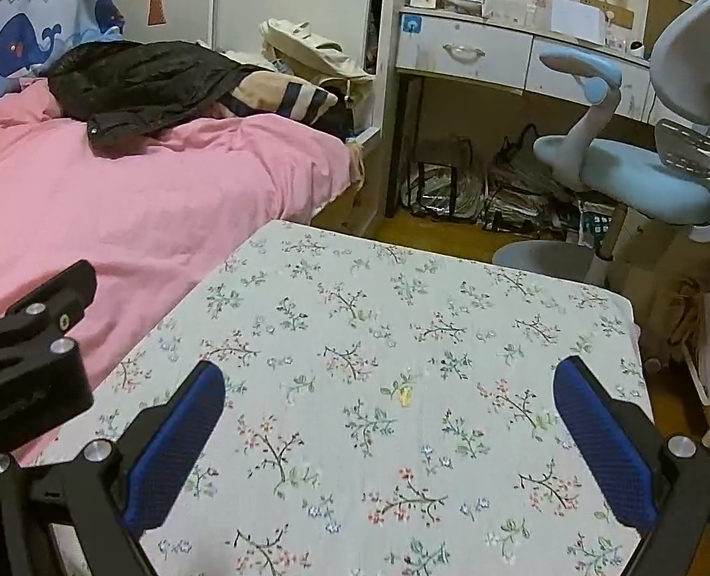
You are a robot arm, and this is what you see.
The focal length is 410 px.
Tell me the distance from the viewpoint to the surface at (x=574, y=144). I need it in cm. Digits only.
62.2
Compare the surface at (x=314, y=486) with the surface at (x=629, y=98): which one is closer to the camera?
surface at (x=314, y=486)
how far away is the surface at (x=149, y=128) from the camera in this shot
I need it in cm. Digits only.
64.8
